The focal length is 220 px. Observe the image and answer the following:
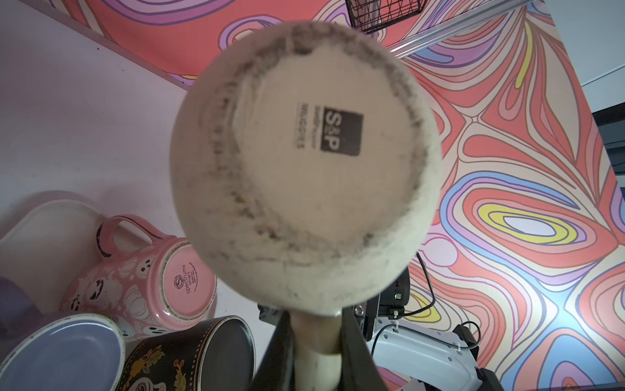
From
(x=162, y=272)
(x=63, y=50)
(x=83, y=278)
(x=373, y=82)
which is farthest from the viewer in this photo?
(x=63, y=50)

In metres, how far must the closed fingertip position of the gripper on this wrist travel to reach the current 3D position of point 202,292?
0.20

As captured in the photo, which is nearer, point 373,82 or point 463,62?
point 373,82

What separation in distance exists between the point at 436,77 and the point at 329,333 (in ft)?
2.55

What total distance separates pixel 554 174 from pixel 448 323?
19.04 inches

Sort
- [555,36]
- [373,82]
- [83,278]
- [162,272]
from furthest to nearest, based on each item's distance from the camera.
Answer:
1. [555,36]
2. [83,278]
3. [162,272]
4. [373,82]

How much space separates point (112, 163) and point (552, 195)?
969mm

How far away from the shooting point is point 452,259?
647 mm

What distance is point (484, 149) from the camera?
62.4 cm

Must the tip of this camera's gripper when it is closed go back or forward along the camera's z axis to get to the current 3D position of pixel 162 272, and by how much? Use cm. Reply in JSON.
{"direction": "forward", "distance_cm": 10.7}

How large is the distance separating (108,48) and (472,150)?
2.755ft

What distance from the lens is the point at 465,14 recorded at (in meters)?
0.62

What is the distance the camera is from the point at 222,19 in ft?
1.36

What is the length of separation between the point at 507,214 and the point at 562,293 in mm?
239

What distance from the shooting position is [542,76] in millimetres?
594

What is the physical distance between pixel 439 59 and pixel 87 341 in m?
0.87

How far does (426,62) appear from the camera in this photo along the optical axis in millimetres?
660

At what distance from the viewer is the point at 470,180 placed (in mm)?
632

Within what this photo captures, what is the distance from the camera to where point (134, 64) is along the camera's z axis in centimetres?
38.5

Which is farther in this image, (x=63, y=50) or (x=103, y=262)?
(x=63, y=50)

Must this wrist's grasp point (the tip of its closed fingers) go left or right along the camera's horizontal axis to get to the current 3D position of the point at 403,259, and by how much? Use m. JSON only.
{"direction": "right", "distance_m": 0.024}

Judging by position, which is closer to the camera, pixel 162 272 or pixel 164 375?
pixel 162 272

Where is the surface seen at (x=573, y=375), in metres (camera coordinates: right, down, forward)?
(0.707, 0.468, 0.596)

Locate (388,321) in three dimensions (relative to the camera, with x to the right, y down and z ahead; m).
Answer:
(0.100, 0.164, 0.297)

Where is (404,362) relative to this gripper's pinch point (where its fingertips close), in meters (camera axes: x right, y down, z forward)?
(0.118, 0.158, 0.192)

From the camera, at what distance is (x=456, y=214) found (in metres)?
0.64

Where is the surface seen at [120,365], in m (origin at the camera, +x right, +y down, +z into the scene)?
(-0.159, 0.132, 0.179)
